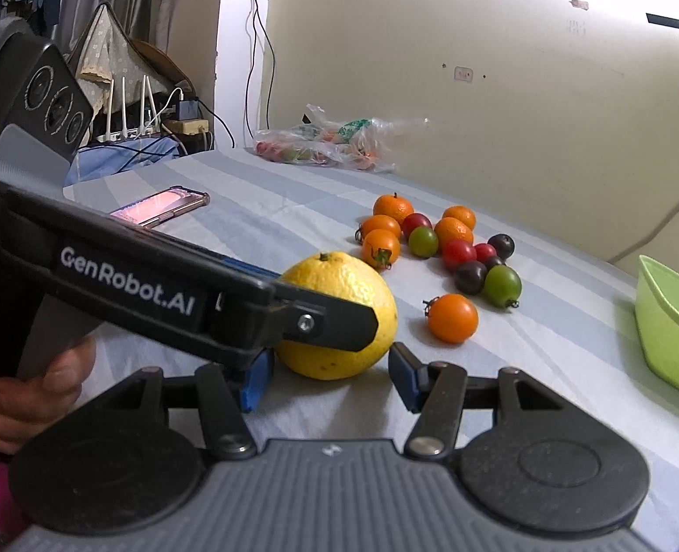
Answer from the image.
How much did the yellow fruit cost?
Can't tell from the photo
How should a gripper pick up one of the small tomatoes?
Close on it gently around its sides so that its skin doesn't split.
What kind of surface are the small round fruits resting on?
A striped grey and white cloth
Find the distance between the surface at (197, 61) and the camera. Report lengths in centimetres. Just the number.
69.2
